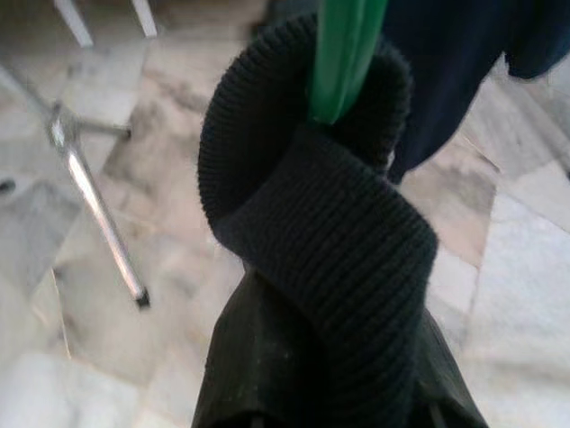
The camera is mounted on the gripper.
the spot at (46, 286) depth value = 70 centimetres.
closest between the spot at (174, 336) and the spot at (137, 102) = The spot at (174, 336).
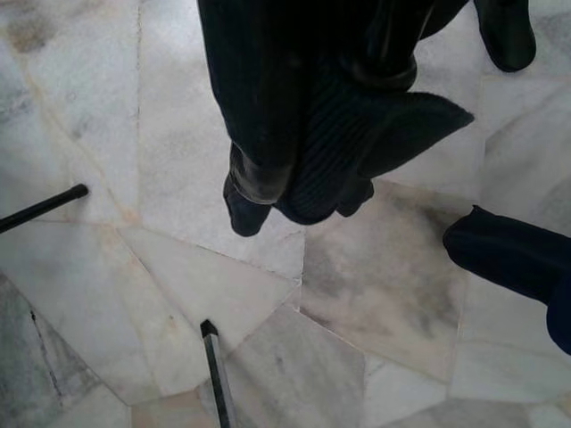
the spot at (547, 92) depth value = 54 centimetres.
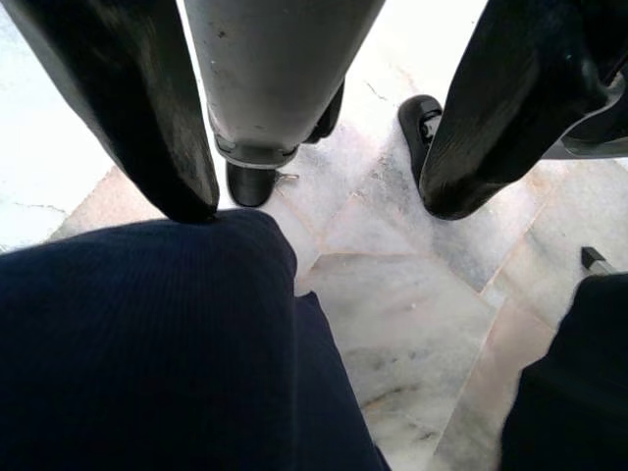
the spot at (609, 272) depth value = 64 centimetres.
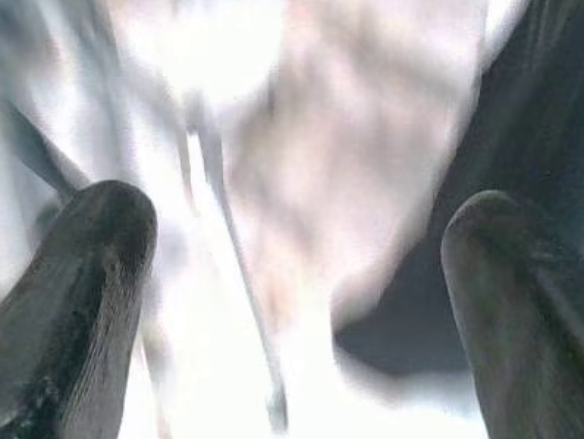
the spot at (314, 78) depth value = 83 centimetres.
